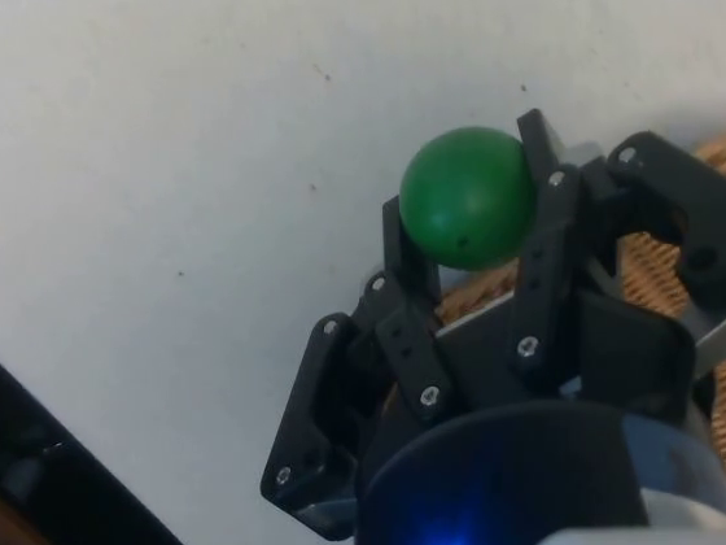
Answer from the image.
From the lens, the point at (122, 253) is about 49.5cm away.
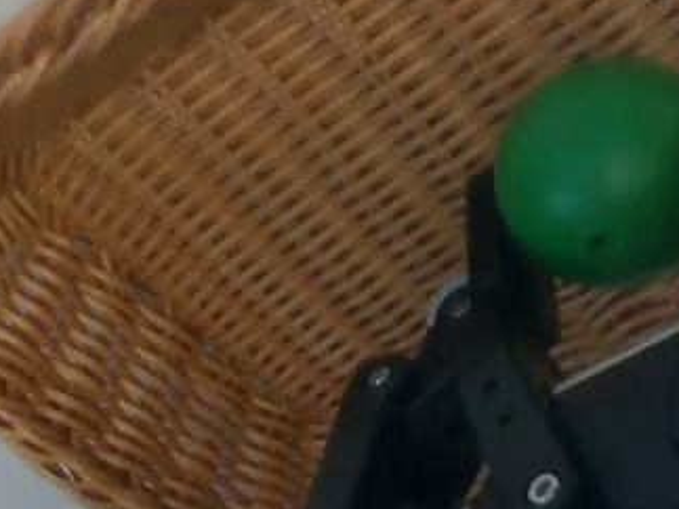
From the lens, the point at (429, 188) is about 34.5cm away.
